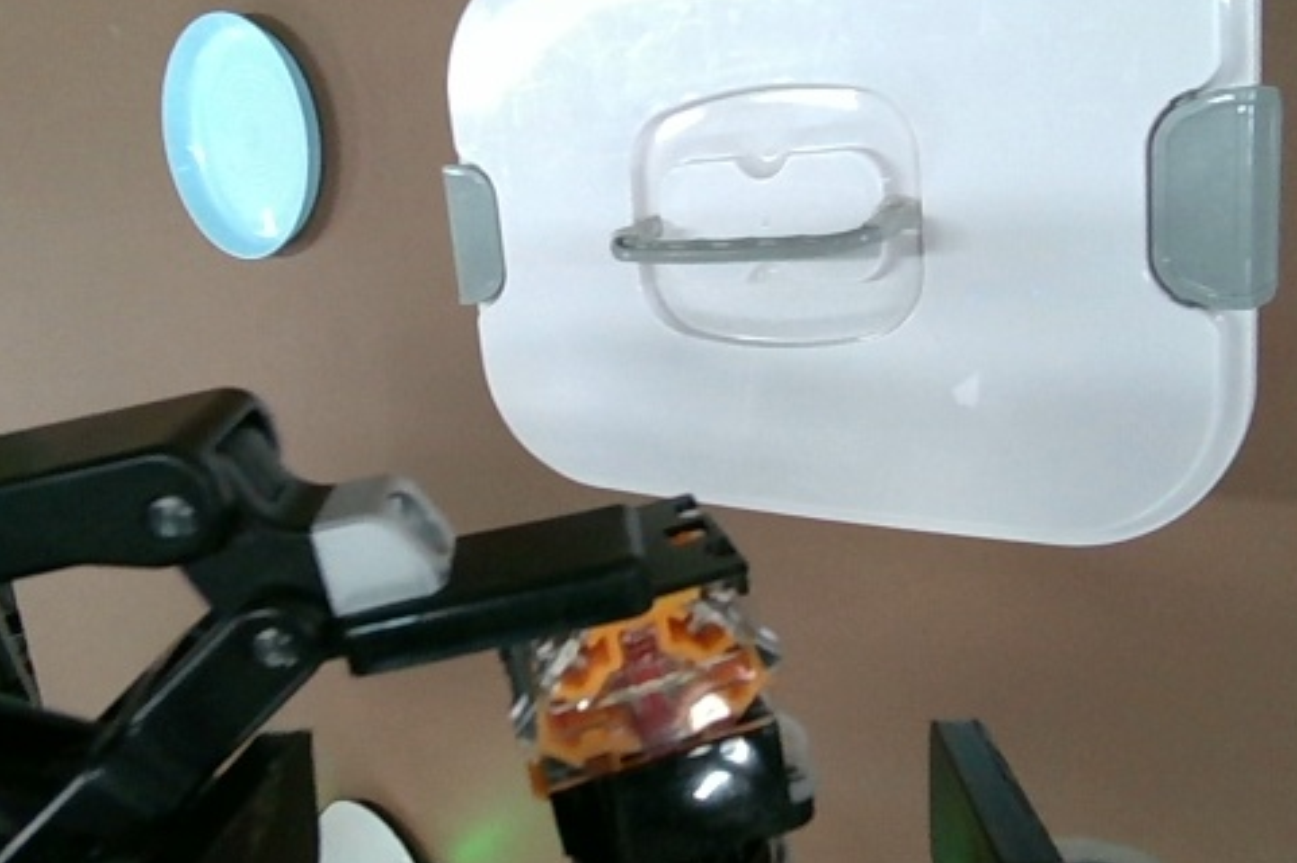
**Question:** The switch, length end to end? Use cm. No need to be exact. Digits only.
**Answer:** 4

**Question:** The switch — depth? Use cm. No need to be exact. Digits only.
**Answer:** 16

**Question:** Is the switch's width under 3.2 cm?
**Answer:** yep

